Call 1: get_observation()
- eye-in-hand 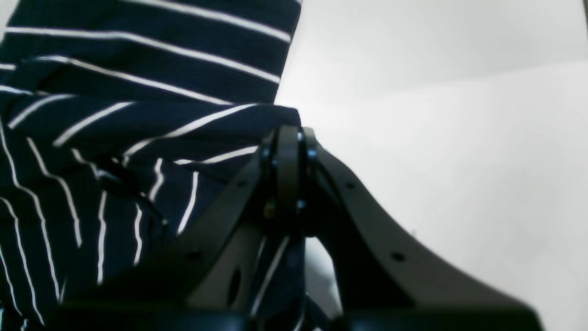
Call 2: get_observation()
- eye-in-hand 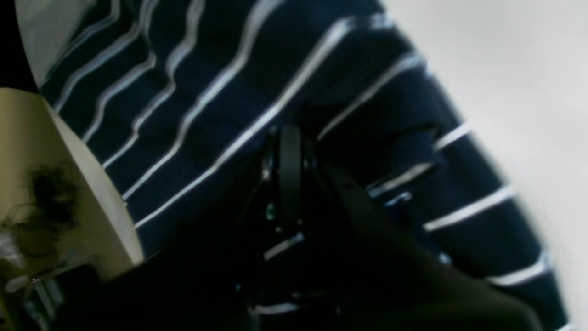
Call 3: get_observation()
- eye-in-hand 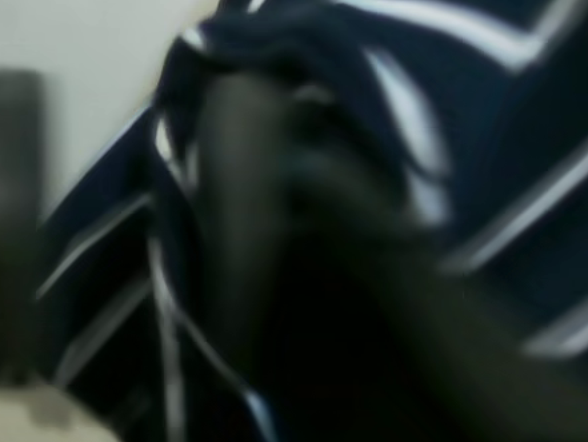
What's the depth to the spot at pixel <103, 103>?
approx. 25 centimetres
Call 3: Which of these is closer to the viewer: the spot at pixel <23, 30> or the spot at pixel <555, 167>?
the spot at pixel <555, 167>
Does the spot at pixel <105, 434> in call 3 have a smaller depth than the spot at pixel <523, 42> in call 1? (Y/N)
N
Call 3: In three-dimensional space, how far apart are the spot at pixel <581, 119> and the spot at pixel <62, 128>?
approx. 16 centimetres
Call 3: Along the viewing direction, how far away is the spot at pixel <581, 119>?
approx. 20 centimetres
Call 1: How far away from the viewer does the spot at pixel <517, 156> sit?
approx. 20 centimetres
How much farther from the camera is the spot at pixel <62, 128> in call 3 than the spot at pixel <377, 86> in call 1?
6 centimetres
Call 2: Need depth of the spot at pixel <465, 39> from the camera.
approx. 10 centimetres
